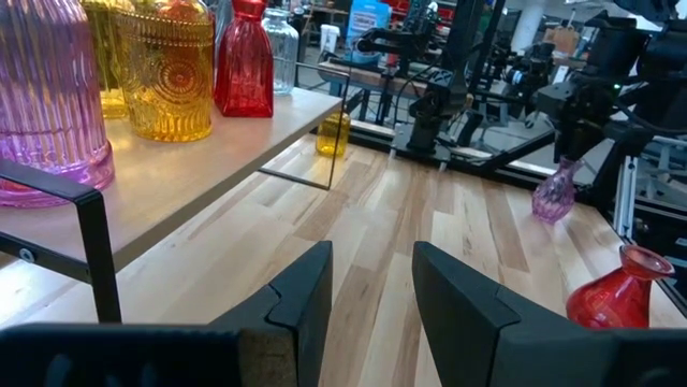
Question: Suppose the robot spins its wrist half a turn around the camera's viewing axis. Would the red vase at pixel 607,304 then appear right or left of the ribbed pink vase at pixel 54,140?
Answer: left

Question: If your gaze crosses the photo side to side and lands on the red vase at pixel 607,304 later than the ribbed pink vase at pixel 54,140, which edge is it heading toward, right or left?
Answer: right

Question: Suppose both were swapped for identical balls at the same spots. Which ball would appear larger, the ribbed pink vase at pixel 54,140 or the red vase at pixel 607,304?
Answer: the ribbed pink vase

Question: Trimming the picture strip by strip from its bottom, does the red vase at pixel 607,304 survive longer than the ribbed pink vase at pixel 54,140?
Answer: no

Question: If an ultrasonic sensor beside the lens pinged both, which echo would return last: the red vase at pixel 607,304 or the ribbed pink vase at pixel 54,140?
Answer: the red vase

